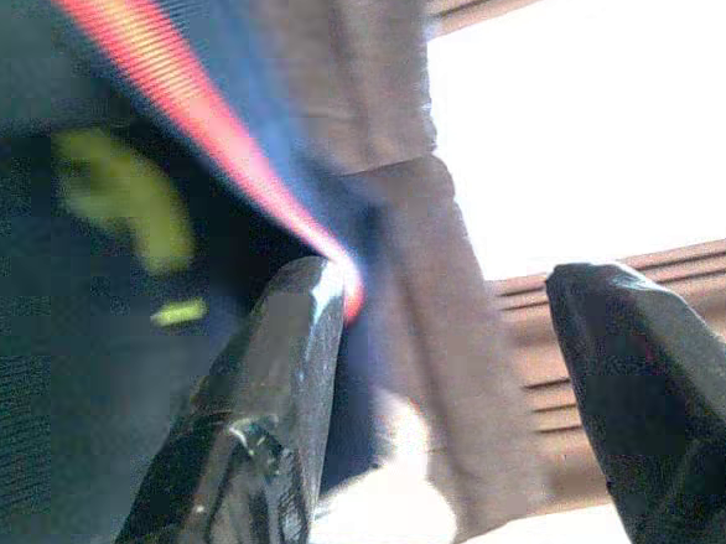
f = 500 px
Please compute the straight-line distance between pixel column 285, row 457 and pixel column 317, row 326. Report lengths in inches.

0.8

Estimate depth: pixel column 317, row 326. Report lengths in inches.

2.9

Camera distance of pixel column 394, row 25 (inches)?

36.2

Compute the depth of pixel column 285, row 457 in camera coordinates. Report lengths in inches.

2.4

What's the camera depth reading for pixel column 667, row 321 (inches)?

2.7

